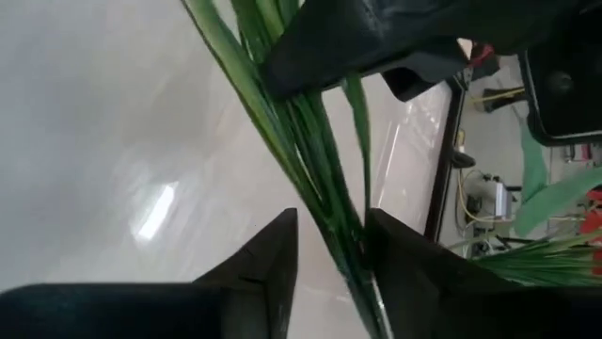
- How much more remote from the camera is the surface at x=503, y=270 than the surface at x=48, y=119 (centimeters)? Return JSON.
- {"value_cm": 11.3}
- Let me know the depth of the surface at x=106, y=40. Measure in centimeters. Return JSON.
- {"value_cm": 22.0}
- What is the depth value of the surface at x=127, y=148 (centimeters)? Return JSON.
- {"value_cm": 22.5}
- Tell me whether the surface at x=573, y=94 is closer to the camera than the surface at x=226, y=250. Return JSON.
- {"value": true}
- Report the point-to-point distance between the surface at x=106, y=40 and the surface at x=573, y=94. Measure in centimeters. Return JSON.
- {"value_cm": 28.0}
